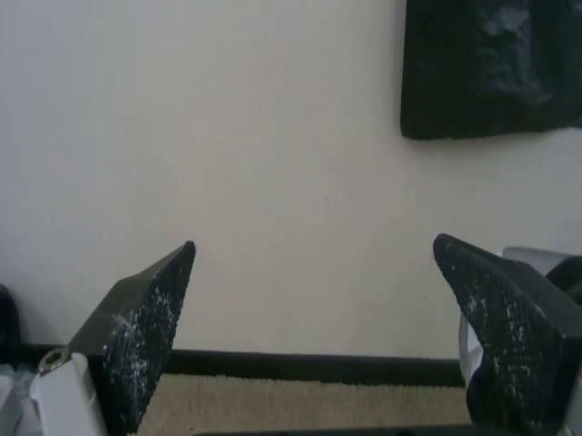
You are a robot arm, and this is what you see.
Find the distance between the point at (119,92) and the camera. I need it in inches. The estimated depth of the point at (119,92) from the camera is 20 in.
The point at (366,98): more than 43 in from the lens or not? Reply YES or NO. NO
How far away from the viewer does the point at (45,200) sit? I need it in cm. In camera coordinates, the point at (45,200) has a depth of 60 cm.
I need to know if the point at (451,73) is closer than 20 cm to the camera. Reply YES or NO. NO
